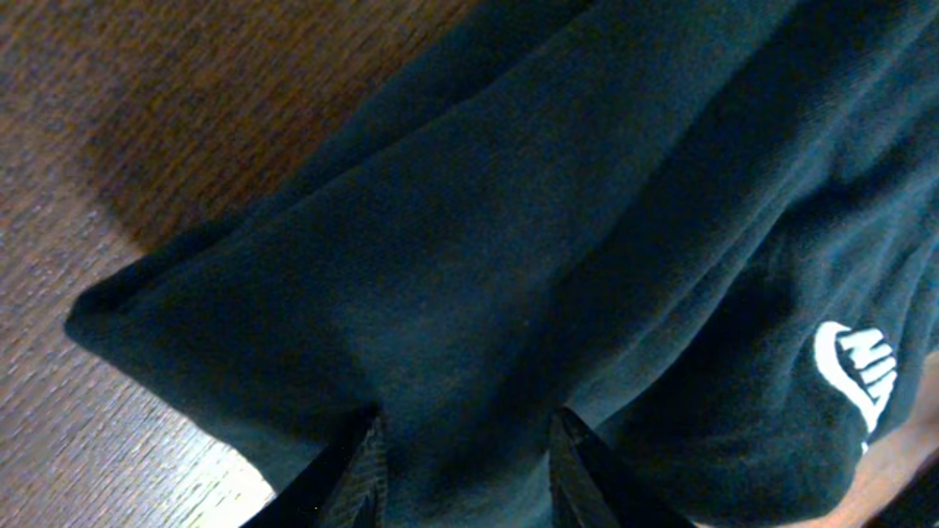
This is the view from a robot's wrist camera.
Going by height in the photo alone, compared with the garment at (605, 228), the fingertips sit lower.
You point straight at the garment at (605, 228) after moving 1.2 inches to the right and 1.3 inches up.
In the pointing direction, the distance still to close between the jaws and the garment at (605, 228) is 1.2 inches.
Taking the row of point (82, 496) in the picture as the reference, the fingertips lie above it.
